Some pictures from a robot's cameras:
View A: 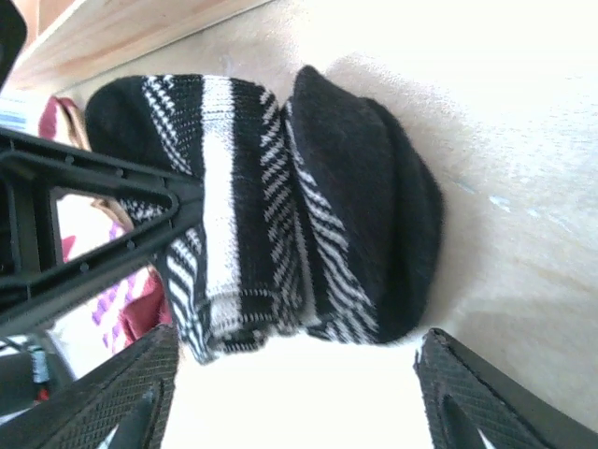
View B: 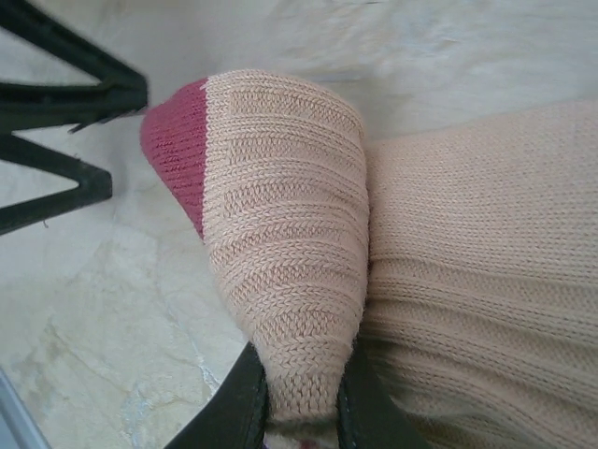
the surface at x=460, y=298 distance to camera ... 8.9 centimetres
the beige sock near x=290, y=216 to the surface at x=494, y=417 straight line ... 6.3 centimetres
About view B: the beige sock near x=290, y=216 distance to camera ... 8.1 centimetres
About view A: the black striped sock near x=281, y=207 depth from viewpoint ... 11.7 centimetres
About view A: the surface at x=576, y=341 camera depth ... 8.1 centimetres
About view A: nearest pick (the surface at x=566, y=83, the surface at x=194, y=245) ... the surface at x=566, y=83
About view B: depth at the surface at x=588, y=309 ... 7.5 centimetres
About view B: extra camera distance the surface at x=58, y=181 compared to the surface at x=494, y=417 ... 16.3 centimetres
